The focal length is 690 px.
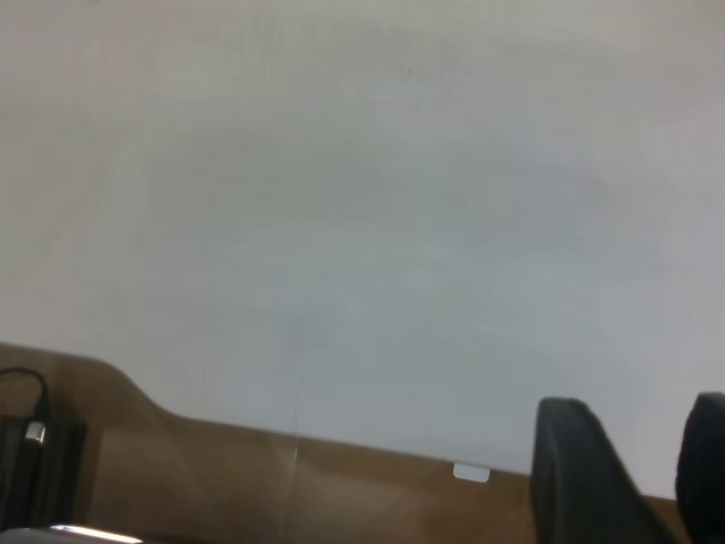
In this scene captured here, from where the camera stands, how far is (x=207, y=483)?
1.266ft

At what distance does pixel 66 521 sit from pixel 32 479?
30mm

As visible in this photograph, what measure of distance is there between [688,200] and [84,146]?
37.8 centimetres

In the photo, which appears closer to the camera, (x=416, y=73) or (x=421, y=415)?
(x=421, y=415)

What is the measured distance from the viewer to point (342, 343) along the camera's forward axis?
40.4 centimetres

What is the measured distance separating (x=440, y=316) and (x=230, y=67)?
215mm

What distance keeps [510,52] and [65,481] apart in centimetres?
37.6

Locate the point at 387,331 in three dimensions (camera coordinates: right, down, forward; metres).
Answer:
(0.019, 0.032, 0.405)

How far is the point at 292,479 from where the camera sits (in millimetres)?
385

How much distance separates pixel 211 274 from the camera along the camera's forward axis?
419 millimetres

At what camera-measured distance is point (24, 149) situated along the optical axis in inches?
17.57

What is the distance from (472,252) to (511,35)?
153 mm

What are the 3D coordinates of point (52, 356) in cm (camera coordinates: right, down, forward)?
(-17.8, 4.6, 40.9)

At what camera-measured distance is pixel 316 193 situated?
16.96 inches

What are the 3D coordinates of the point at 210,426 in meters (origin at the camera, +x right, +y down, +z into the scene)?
(-0.083, 0.085, 0.394)

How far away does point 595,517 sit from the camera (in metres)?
0.09

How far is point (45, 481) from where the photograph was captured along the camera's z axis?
0.39 meters

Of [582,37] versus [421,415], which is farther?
[582,37]

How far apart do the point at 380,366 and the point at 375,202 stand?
103mm

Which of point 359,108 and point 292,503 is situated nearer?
point 292,503

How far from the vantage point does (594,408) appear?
0.39m
